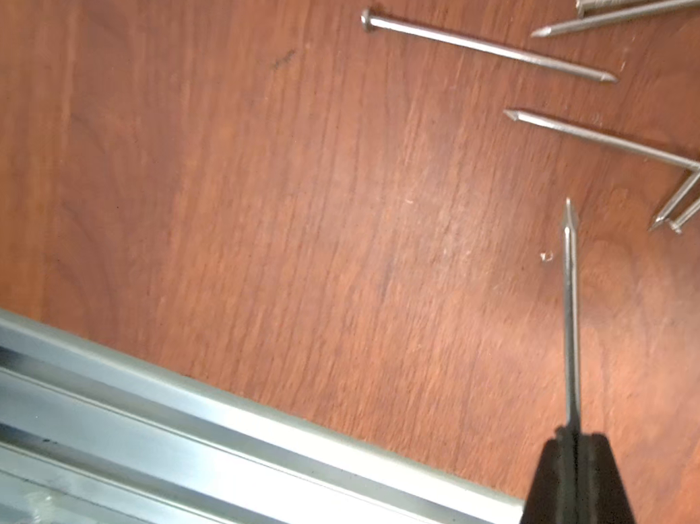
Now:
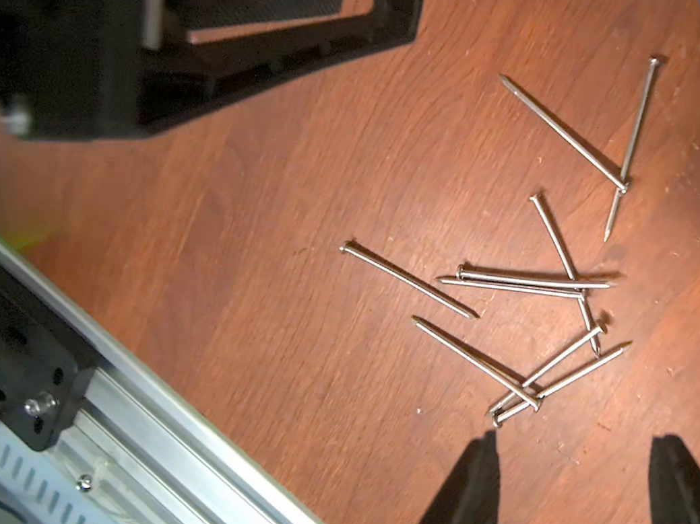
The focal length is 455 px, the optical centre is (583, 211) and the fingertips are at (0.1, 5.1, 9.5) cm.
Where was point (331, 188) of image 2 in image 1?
out of view
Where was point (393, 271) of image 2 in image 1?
[459, 41]
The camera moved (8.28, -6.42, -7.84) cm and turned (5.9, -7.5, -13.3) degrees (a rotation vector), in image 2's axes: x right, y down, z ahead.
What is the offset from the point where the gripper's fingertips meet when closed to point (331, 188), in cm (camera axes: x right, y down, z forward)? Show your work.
In image 1: out of view, so can't triangulate
Depth ≈ 22.0 cm
Right of the camera = (x − centre x) × depth / focal length = (331 − 583) × 22.0 / 455 = -12.2 cm
Down from the camera = (y − centre y) × depth / focal length = (188 − 211) × 22.0 / 455 = -1.1 cm
Offset = (right, down, depth) − fingertips = (-12.2, -1.1, 22.0) − (0.1, 5.1, 9.5) = (-12.3, -6.2, 12.5) cm
Between the fingers? no
